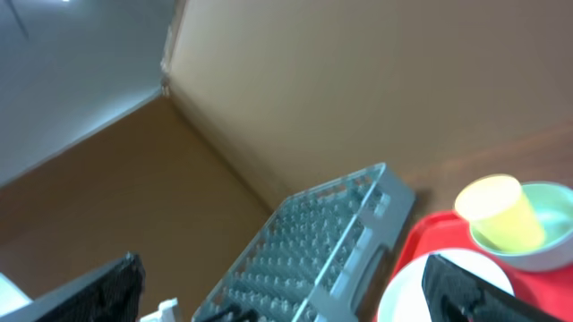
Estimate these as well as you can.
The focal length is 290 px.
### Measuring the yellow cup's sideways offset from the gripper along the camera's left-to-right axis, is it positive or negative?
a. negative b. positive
b. positive

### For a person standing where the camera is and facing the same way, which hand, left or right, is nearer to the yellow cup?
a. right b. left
a. right

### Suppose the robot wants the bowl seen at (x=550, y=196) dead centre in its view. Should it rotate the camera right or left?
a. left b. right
b. right

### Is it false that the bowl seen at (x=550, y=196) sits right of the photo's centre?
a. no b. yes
a. no

